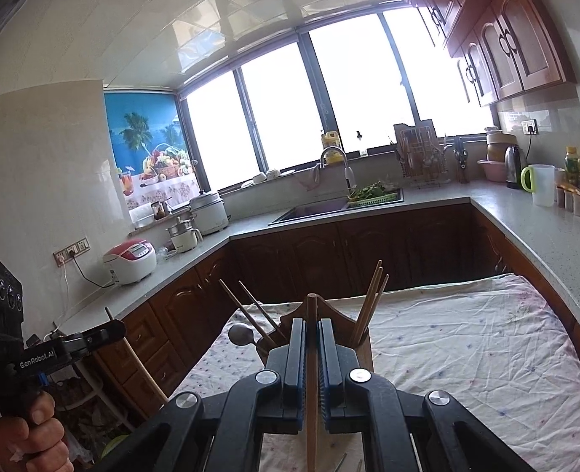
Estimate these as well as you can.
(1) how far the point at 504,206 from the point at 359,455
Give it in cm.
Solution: 102 cm.
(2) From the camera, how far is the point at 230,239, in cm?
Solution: 165 cm.
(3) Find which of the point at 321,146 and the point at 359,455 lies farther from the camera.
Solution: The point at 321,146.
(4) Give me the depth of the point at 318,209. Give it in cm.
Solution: 179 cm.
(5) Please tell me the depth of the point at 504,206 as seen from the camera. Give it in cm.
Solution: 77 cm.
